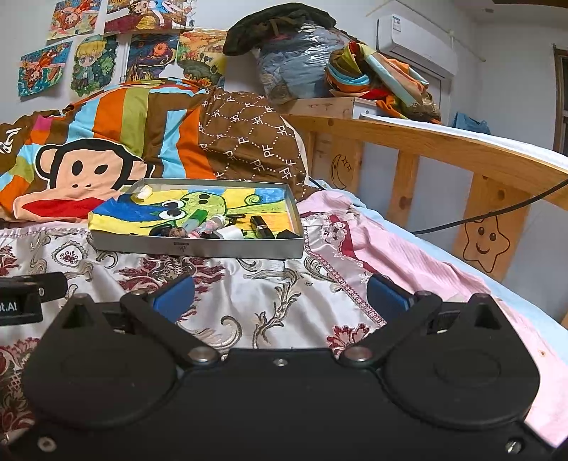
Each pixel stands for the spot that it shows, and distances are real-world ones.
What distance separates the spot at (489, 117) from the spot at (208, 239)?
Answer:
Approximately 297.8 cm.
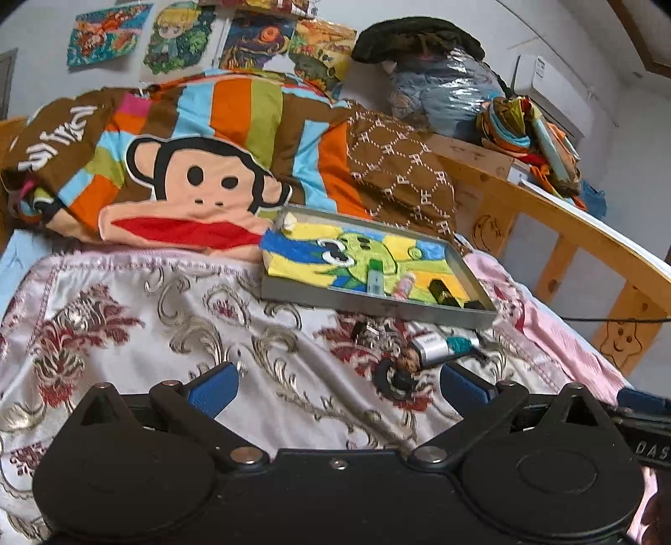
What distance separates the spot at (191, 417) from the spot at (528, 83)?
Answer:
Approximately 197.5 cm.
